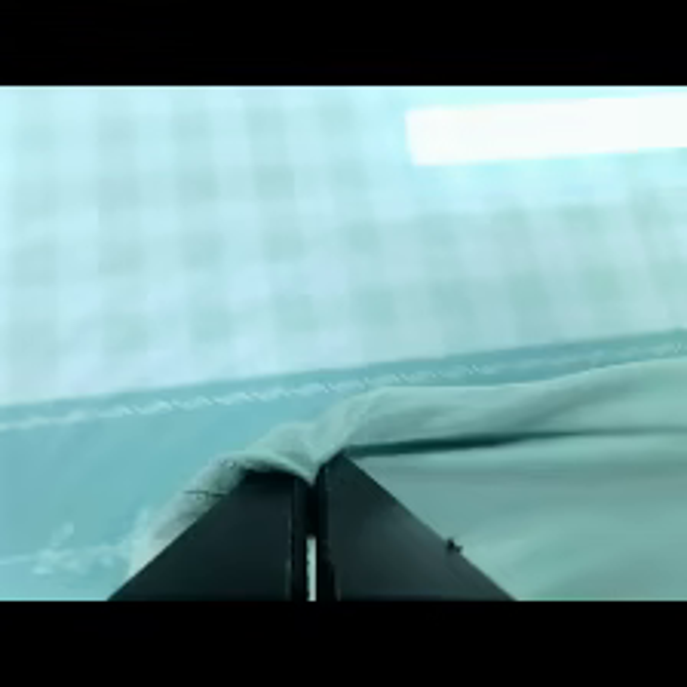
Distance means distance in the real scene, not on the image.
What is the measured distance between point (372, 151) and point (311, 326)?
0.219 metres

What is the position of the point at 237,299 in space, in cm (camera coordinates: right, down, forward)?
(-7.8, -5.4, 70.2)

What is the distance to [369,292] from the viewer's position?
0.716m

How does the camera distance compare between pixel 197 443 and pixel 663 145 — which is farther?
pixel 663 145

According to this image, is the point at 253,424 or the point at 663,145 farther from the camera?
the point at 663,145

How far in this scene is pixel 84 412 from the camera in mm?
645

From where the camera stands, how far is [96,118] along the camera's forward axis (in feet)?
2.515

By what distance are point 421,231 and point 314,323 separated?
154 millimetres

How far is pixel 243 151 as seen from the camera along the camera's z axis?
0.772 metres

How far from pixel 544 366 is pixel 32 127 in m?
0.567

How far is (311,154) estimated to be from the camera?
77.6cm

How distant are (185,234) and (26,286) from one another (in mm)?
157

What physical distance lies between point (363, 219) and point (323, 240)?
0.049 m

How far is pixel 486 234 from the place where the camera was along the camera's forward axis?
0.754m

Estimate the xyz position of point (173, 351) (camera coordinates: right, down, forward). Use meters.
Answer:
(-0.134, -0.004, 0.674)

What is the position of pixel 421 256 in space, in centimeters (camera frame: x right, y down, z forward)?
(10.2, -10.0, 73.7)

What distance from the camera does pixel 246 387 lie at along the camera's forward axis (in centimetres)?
66.6

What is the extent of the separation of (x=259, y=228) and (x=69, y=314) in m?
0.201

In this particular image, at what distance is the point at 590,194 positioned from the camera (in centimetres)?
78.4

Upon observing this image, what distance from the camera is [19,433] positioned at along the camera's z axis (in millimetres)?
635
